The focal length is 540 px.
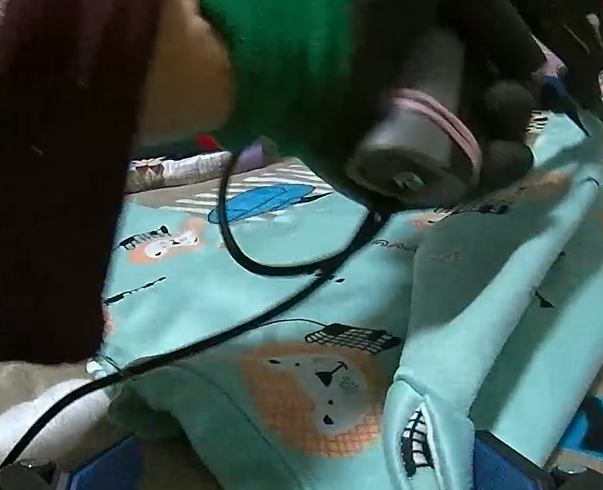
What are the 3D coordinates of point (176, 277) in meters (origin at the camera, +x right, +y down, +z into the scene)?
(-0.076, 0.019, 0.324)

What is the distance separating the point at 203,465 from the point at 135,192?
20.25 inches

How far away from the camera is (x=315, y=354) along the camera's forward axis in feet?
0.67

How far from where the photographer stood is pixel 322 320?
24.5 cm

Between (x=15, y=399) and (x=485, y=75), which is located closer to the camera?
(x=485, y=75)

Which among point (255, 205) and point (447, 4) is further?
point (255, 205)

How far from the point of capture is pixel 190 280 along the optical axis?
0.32 metres

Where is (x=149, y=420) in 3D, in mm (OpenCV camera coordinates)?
(-59, 67, 194)

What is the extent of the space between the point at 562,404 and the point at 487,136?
0.326 ft

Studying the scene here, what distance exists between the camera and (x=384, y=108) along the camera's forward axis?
0.16m

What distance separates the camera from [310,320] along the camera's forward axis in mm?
246

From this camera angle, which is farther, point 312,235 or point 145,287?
point 312,235

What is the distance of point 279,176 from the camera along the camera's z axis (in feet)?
1.98

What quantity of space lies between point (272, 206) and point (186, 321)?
0.701 ft

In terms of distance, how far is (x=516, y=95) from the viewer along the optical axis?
189mm

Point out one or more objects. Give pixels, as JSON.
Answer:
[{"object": "black cable", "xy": [250, 262]}]

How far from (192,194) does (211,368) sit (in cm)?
40.2

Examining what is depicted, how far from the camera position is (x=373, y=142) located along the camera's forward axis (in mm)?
161
